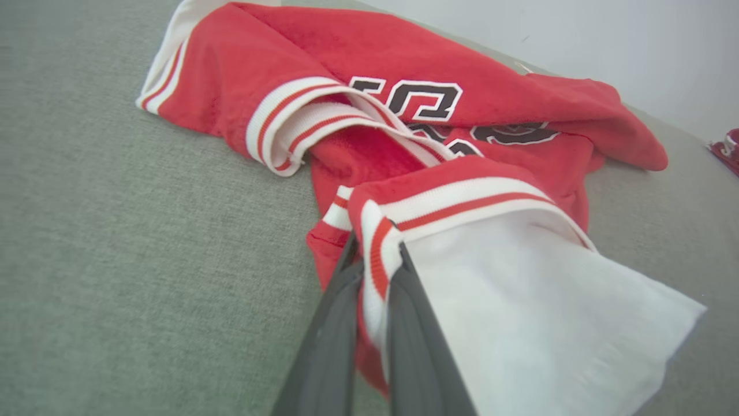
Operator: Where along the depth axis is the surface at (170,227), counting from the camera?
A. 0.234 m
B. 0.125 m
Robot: B
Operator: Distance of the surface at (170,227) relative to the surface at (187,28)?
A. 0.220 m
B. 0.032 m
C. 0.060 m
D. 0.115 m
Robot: D
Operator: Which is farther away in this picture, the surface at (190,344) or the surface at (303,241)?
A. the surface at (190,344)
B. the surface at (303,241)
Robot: B
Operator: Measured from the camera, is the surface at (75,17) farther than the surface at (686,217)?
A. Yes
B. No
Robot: B
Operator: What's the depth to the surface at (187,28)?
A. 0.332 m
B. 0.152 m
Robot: B
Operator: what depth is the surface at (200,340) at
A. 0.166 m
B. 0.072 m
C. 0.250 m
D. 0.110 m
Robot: D
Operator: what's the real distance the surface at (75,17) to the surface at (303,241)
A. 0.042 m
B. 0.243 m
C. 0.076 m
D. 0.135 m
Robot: B
